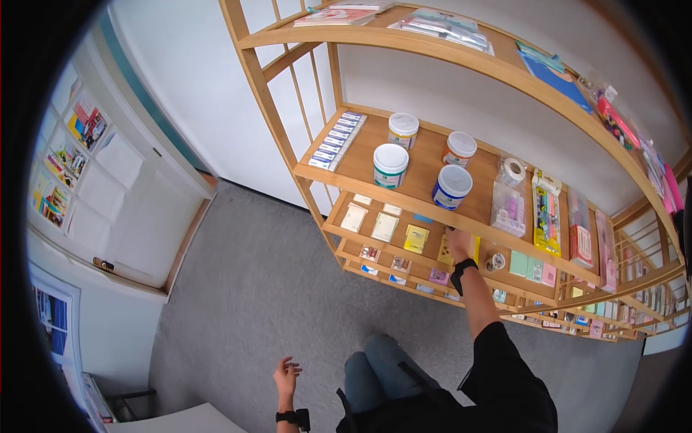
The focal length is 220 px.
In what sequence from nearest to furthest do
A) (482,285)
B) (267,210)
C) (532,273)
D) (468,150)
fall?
(468,150) → (482,285) → (532,273) → (267,210)

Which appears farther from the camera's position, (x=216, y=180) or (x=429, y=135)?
(x=216, y=180)

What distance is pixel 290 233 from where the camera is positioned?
1.37 metres

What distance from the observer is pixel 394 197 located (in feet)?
1.21

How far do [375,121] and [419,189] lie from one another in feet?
0.65

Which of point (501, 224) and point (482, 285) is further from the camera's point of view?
point (482, 285)

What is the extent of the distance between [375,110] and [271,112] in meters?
0.27

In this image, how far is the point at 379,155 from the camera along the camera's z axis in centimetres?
33.8

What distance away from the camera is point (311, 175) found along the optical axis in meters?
0.40

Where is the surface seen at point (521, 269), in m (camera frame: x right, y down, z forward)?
(0.512, 0.142, 0.582)

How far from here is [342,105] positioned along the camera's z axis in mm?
468

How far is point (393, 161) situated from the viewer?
335 millimetres

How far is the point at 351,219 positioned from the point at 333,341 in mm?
845

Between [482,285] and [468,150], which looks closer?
[468,150]

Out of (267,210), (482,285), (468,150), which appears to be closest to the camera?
(468,150)

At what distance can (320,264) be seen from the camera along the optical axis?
1309mm

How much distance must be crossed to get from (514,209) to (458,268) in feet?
0.68

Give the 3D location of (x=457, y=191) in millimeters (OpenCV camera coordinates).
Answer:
(143, -54, 318)

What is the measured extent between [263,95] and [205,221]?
1658mm

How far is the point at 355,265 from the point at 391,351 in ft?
1.89

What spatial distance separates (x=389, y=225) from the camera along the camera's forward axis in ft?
2.13

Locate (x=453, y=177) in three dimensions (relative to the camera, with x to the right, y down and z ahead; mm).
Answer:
(138, -75, 321)

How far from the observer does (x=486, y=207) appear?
1.198ft
